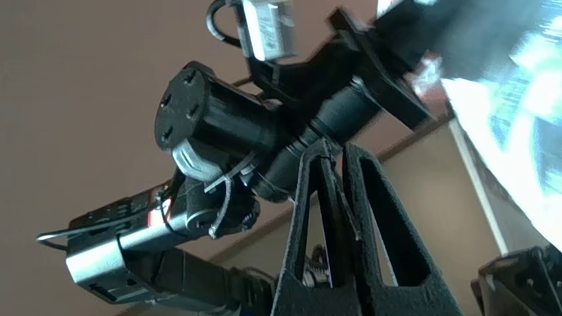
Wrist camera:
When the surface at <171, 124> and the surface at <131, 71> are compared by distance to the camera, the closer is the surface at <171, 124>.
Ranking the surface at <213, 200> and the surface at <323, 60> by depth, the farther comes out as the surface at <213, 200>.
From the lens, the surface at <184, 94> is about three hundred three millimetres away.
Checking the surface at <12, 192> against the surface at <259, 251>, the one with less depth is the surface at <12, 192>.
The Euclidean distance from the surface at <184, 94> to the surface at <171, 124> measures twenty-three millimetres.
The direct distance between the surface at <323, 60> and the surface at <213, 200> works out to one hundred forty-four millimetres.
